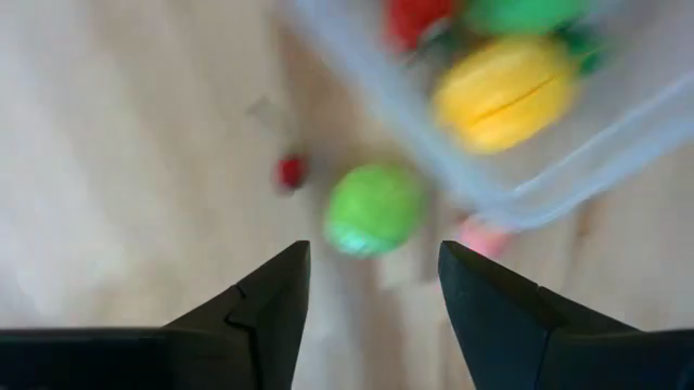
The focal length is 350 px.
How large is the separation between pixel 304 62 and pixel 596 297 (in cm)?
29.0

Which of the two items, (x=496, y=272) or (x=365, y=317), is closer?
(x=496, y=272)

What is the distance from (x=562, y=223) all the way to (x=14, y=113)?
1.113 ft

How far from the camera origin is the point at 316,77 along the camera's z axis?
0.607 ft

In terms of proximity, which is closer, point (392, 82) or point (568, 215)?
point (392, 82)

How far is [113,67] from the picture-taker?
18.0 centimetres

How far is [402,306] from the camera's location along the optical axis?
0.921 feet

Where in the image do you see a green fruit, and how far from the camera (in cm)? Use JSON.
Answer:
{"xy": [373, 208], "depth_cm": 18.4}

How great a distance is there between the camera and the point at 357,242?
194 millimetres

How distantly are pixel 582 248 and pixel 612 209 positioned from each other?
0.035 meters

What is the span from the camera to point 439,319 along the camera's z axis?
293 mm

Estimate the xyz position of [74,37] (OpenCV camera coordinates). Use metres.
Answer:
(-0.137, -0.080, 0.172)

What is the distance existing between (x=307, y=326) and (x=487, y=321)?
23.8 centimetres

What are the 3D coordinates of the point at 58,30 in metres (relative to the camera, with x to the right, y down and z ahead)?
(-0.144, -0.082, 0.171)

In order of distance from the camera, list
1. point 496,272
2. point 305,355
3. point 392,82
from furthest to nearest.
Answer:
point 305,355 → point 392,82 → point 496,272

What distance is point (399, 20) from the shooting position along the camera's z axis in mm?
158

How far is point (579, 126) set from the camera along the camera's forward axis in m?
0.202

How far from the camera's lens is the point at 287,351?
80mm
